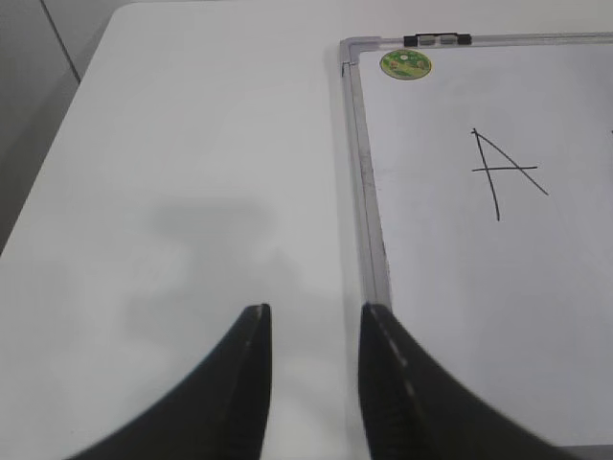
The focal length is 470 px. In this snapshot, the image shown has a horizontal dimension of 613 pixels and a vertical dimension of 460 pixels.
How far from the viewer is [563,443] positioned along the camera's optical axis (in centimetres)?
28.3

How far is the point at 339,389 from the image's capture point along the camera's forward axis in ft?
1.01

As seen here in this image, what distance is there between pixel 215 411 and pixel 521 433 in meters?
0.04

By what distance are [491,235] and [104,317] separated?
30.2cm

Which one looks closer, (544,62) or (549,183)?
(549,183)

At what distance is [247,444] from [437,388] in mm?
35

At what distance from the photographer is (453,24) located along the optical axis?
577 mm

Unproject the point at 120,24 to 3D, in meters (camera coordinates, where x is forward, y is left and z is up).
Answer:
(0.599, 0.235, 0.239)

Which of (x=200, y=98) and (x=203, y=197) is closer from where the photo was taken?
(x=203, y=197)

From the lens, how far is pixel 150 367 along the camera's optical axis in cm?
32.0

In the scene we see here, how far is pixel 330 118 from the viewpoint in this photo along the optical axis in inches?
18.73

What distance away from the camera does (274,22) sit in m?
0.59

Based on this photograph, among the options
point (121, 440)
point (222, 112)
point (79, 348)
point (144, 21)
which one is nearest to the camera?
point (121, 440)

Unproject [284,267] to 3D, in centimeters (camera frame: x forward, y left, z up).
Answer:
(36.6, 1.7, -4.2)

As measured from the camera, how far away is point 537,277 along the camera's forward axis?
0.35 m

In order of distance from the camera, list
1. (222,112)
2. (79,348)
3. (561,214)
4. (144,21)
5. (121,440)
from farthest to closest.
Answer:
(144,21) → (222,112) → (561,214) → (79,348) → (121,440)

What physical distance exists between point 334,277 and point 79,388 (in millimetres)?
189

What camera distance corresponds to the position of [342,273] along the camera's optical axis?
362 mm

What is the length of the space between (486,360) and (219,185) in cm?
25.6

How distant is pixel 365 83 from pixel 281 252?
0.765ft

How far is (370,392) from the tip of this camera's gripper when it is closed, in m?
0.02

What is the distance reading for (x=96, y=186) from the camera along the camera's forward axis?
0.43 metres

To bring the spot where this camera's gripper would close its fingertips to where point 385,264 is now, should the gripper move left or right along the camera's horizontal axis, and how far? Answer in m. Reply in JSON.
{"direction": "right", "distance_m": 0.058}

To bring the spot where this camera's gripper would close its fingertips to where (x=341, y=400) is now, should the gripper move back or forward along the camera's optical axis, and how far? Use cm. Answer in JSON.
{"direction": "forward", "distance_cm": 18.3}

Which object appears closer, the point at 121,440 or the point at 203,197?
the point at 121,440

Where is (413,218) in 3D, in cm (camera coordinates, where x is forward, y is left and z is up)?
(39.2, -8.9, -0.4)

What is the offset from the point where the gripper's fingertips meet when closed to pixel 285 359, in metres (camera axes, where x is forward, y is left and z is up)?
(0.200, 0.017, -0.063)
